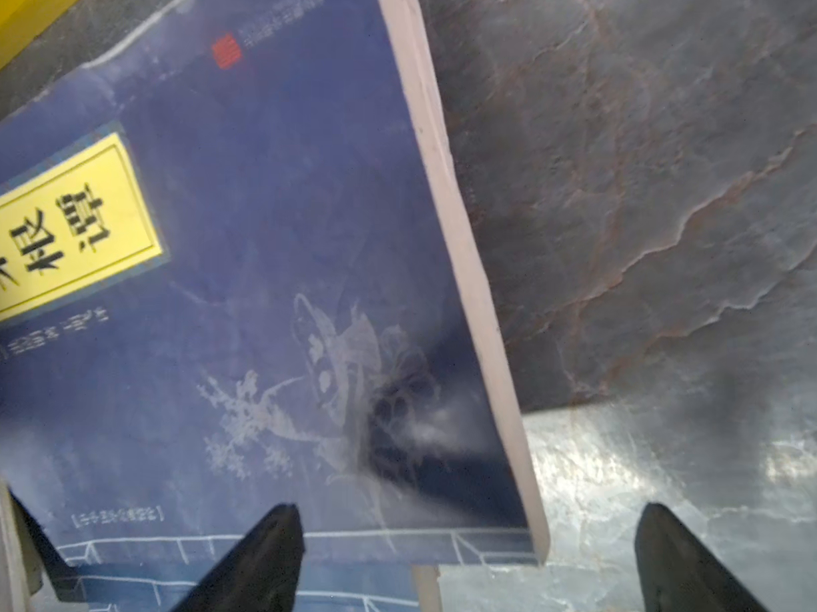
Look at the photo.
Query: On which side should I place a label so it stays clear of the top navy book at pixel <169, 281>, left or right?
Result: Right.
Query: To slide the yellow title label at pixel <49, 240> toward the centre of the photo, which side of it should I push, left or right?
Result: Left.
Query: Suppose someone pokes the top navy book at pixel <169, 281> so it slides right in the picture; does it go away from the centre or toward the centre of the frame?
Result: Toward the centre.
